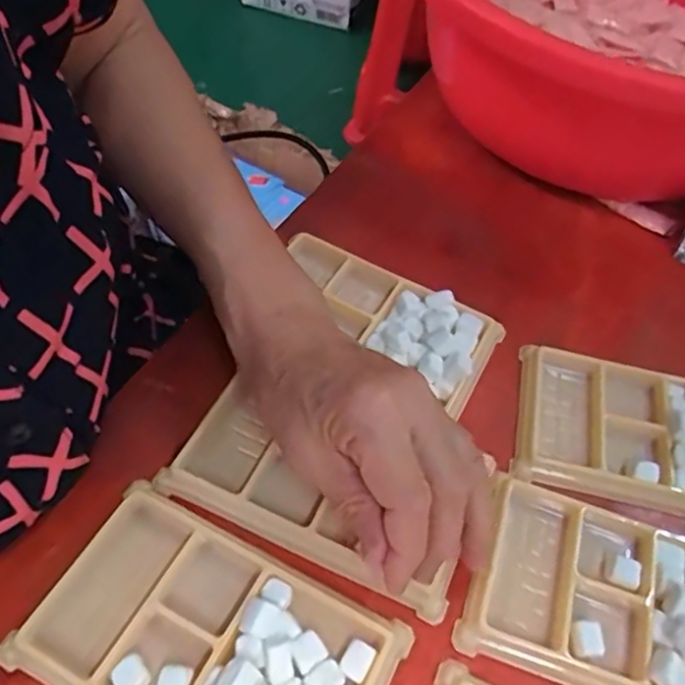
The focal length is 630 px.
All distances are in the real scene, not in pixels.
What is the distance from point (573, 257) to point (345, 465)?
0.220 metres

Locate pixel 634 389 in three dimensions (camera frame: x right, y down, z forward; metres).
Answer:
(0.159, 0.025, 0.334)

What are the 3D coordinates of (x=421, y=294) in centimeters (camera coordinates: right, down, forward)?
(4.5, -2.8, 35.4)

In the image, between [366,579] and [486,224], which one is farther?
[486,224]

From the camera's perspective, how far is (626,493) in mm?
296

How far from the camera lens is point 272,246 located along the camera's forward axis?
32.3cm

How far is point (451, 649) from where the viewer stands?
0.266 meters

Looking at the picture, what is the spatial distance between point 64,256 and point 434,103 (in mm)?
315

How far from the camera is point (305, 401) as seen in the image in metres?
0.257

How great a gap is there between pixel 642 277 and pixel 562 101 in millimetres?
122

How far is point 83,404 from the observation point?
275 millimetres

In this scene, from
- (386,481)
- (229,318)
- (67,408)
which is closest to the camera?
(386,481)

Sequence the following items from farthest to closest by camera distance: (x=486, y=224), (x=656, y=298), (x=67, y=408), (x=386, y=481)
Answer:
(x=486, y=224)
(x=656, y=298)
(x=67, y=408)
(x=386, y=481)

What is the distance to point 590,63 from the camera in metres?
0.294

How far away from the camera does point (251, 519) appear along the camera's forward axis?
0.940ft

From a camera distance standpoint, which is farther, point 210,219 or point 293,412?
point 210,219

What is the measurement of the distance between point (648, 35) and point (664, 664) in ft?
1.480

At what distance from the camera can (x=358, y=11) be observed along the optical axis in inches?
66.89

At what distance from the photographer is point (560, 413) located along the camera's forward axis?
1.070 ft

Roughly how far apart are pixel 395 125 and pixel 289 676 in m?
0.358

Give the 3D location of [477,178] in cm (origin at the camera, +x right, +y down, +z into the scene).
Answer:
(9.5, -11.6, 43.3)

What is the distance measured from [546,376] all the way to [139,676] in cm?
23.0

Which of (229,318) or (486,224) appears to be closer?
(229,318)
